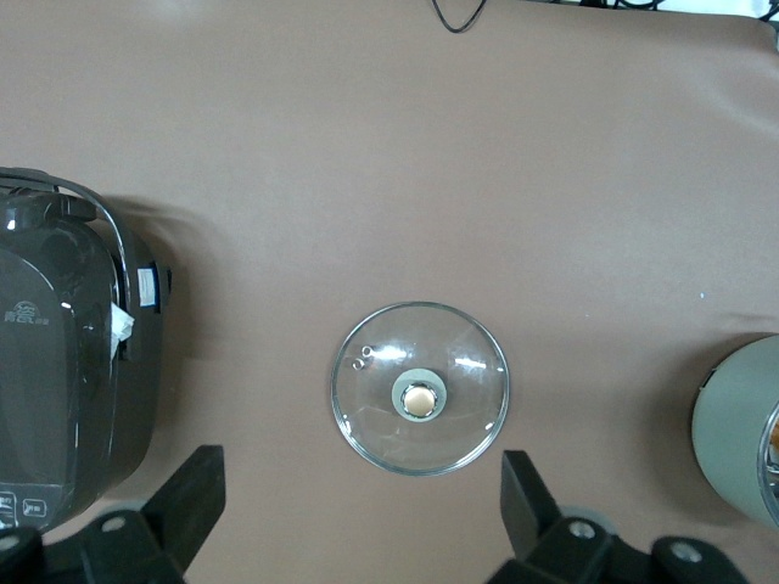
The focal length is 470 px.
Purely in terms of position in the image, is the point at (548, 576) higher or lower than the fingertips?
lower
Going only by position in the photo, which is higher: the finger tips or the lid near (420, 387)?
the lid near (420, 387)
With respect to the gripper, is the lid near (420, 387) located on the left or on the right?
right
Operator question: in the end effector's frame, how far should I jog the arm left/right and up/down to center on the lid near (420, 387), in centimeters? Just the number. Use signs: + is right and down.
(4.3, 8.6)
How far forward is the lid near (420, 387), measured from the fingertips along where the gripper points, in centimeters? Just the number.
41.4
